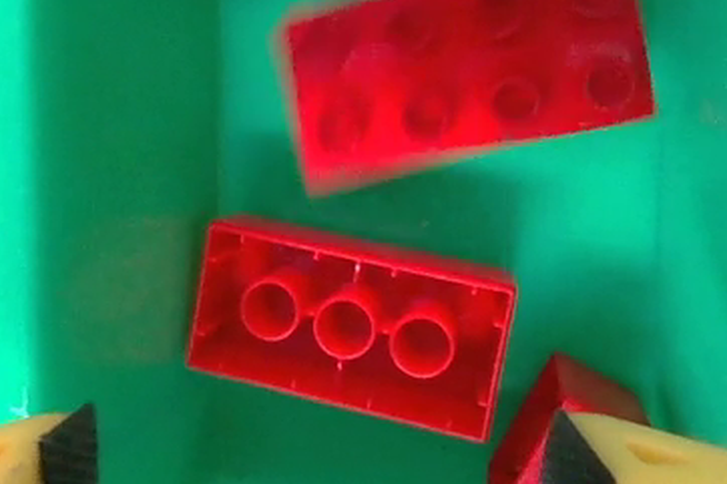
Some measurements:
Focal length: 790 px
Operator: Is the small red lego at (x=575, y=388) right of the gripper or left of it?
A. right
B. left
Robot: A
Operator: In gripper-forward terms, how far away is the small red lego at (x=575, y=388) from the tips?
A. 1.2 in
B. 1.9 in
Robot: B
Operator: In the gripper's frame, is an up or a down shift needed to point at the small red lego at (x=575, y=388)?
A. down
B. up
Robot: A
